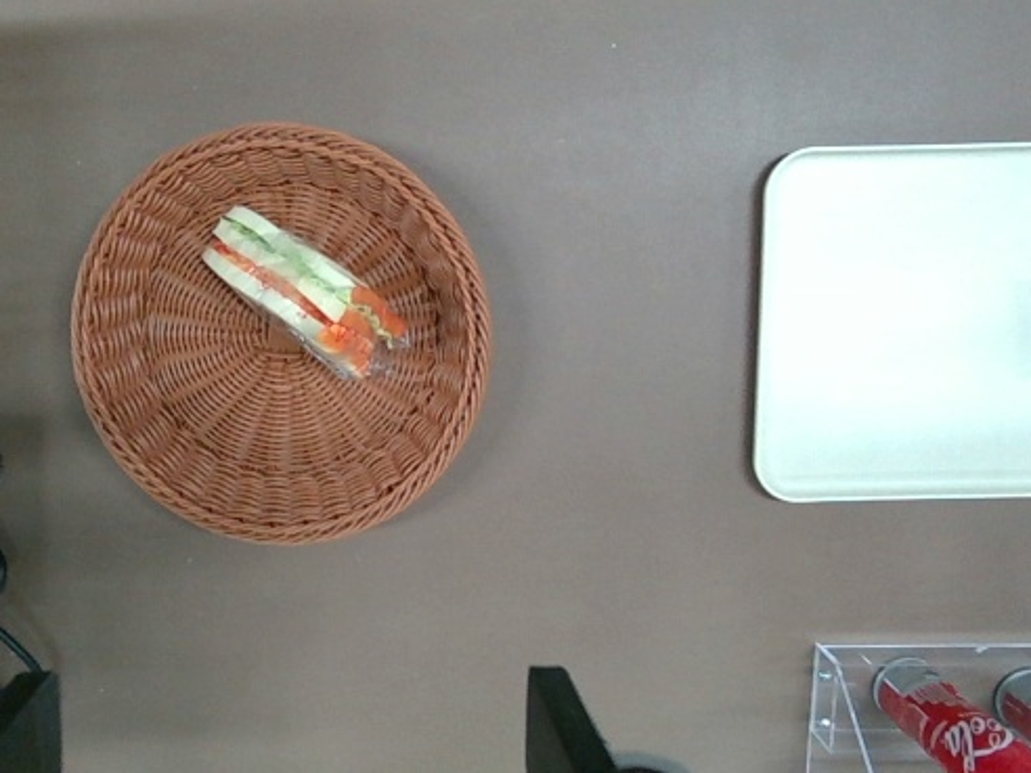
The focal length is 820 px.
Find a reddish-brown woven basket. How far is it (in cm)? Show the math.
Pixel: (265, 449)
Opposite edges: (133, 185), (430, 483)
Size in pixels = sqrt((430 - 133)^2 + (483 - 185)^2) = 421 px
Physical size: about 28.8 cm
Distance from the camera = focal length * physical size / size in pixels = 820 * 28.8 / 421 = 56.1 cm
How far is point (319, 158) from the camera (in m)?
0.555
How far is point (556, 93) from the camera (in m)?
0.592
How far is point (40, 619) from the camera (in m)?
0.642
